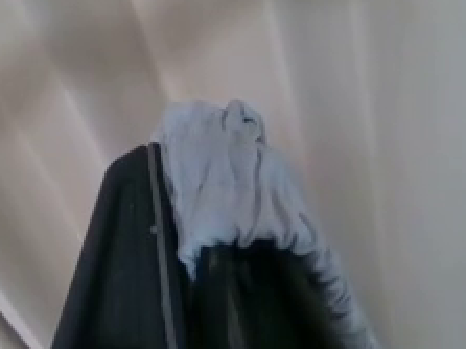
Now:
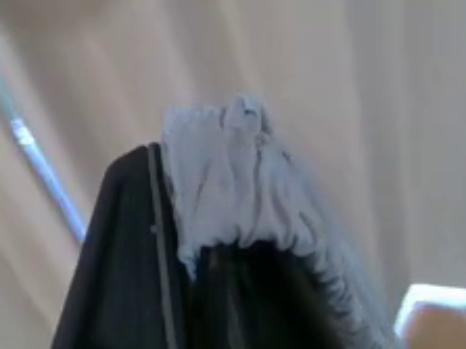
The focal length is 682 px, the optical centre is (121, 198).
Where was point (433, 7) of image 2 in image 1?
[406, 101]
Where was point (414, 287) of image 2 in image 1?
out of view
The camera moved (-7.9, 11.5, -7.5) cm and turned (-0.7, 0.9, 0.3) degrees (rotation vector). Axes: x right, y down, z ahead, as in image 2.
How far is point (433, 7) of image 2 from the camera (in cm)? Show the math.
In image 1: (406, 101)
Lens distortion: small
Corrected for the turn = (406, 101) rotated by (0.7, -0.9, -0.3) degrees = (393, 92)
Shift in y = 92 − 7 = 85 px
Pixels from centre = 92 − 198 = -106 px
Depth = (focal length × move down − pixels from centre × move ahead) ÷ shift = (682 × 11.5 − (-106) × (-7.5)) ÷ 85 = (7843 − 795) ÷ 85 = 7048 ÷ 85 = 82.9 cm
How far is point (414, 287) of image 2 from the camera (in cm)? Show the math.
In image 1: out of view, so can't triangulate
Depth ≈ 121.0 cm
